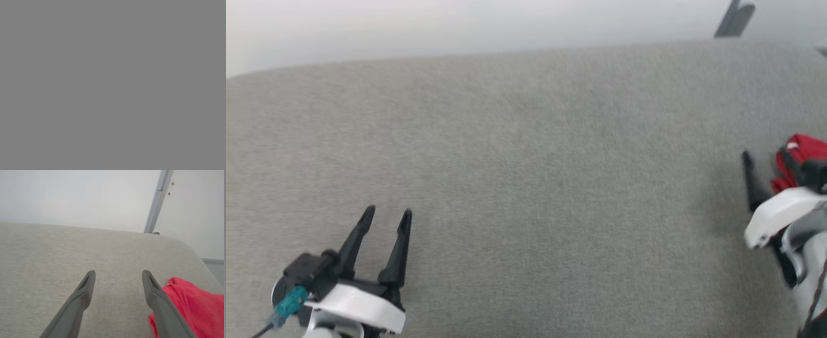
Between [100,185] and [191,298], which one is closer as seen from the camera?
[191,298]

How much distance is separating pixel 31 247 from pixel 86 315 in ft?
0.692

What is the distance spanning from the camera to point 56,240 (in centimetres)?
30.3

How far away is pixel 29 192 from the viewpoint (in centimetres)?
44.3

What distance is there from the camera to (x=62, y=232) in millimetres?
334

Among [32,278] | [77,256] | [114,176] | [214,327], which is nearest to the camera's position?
[214,327]

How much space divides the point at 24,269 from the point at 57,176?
1.203ft

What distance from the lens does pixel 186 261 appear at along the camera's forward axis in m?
0.296

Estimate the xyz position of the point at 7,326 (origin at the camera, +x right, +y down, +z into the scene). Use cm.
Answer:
(-14.2, 9.9, 15.3)

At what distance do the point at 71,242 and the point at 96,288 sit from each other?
0.151 m

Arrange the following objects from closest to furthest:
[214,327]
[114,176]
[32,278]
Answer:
[214,327]
[32,278]
[114,176]

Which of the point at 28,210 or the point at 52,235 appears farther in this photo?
the point at 28,210

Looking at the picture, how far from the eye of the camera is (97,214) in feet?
1.689

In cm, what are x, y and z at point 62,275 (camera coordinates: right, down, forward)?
(-9.4, 4.1, 22.0)

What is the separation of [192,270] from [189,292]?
11.3cm

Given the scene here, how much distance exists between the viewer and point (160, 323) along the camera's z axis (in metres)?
0.065

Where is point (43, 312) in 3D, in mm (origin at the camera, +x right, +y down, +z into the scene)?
(-100, 86, 170)

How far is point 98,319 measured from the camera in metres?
0.170

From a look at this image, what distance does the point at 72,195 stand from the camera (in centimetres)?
45.8

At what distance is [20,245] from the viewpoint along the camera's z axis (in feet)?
0.896

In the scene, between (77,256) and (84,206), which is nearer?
(77,256)

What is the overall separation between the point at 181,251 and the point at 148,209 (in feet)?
0.867

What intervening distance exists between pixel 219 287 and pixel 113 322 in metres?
0.243
